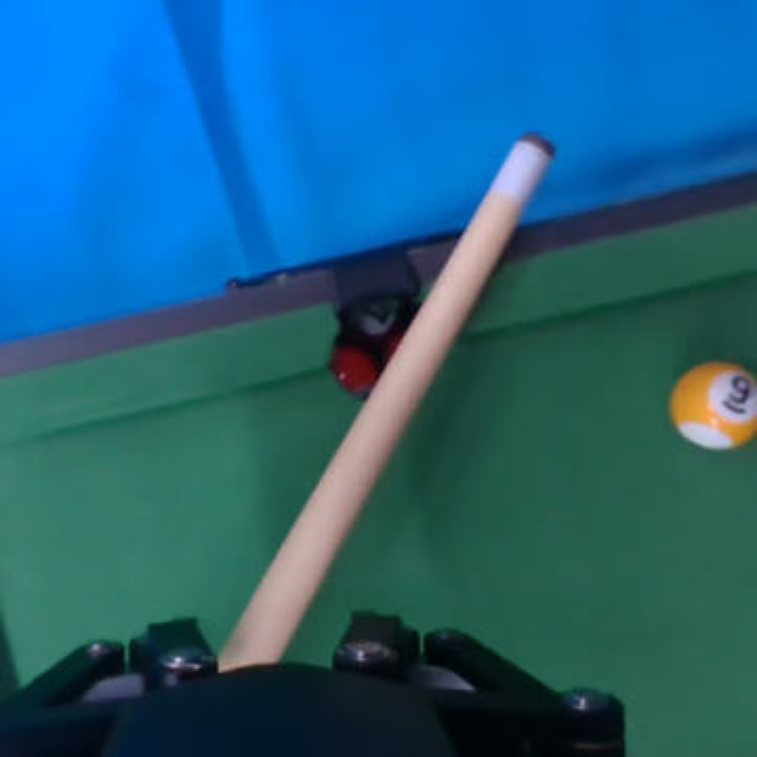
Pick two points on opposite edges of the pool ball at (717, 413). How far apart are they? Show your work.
Real size ≈ 2.5 cm
Edge pixels: (717, 362), (717, 448)
Size in the image = 448 - 362 = 86 px
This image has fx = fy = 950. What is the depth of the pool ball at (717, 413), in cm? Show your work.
Distance = focal length * real size / size in the image = 950 * 2.5 / 86 = 27.6 cm
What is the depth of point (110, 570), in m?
0.298
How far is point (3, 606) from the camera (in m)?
0.298
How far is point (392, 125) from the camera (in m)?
0.336
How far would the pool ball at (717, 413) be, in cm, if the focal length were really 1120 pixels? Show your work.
Distance = focal length * real size / size in the image = 1120 * 2.5 / 86 = 32.6 cm
